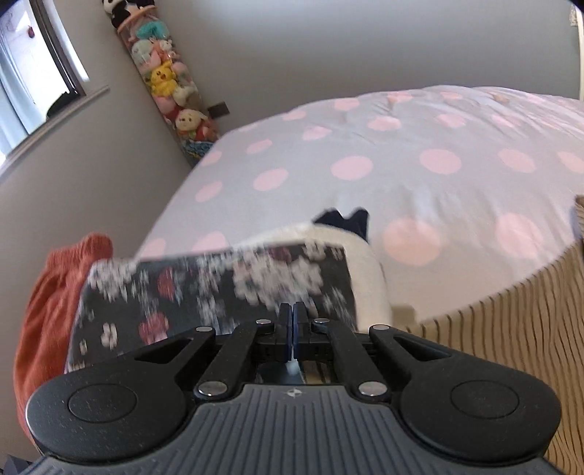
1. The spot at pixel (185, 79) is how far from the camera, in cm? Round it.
I'd estimate 117 centimeters.
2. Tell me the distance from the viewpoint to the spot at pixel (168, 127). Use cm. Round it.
The spot at pixel (168, 127) sits about 133 centimeters away.
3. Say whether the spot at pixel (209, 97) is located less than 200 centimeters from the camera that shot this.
yes
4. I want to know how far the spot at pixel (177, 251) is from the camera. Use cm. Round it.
The spot at pixel (177, 251) sits about 42 centimeters away.
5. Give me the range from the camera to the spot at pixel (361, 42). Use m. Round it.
Maybe 1.01 meters.
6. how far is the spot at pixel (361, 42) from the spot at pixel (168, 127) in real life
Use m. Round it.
The distance is about 1.14 meters.
